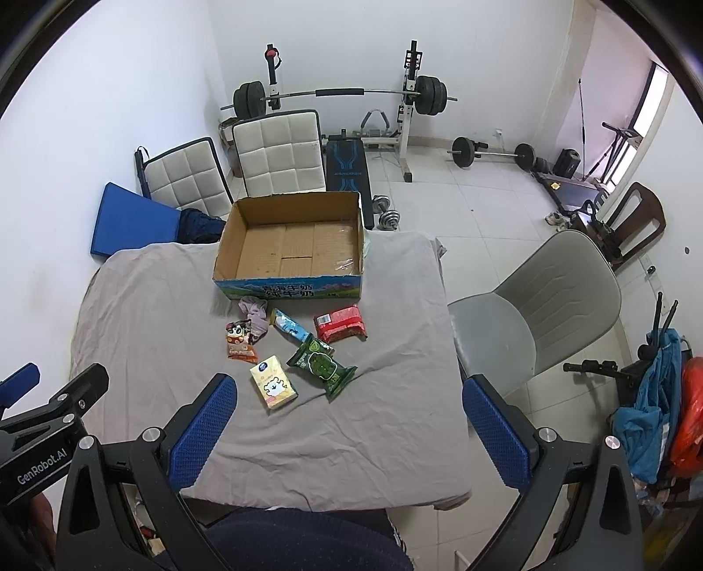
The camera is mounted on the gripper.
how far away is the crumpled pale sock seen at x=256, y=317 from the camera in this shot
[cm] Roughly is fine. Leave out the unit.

58

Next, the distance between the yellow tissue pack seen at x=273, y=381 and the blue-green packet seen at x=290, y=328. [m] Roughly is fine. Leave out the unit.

0.12

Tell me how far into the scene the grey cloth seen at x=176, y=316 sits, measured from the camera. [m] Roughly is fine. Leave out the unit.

0.59

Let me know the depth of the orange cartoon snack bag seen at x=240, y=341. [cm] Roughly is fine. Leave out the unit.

56

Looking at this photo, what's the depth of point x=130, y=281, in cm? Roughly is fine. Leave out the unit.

63

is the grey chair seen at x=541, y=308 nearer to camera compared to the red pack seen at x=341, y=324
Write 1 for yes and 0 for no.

0

